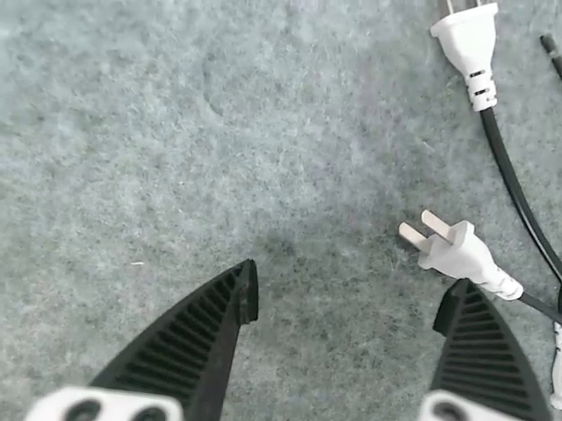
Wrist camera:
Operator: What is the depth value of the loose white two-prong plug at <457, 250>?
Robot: 149 mm
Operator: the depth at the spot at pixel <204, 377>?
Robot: 87 mm
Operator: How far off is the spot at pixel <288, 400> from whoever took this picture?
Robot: 158 mm
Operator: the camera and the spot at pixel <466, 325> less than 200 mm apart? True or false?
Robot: True
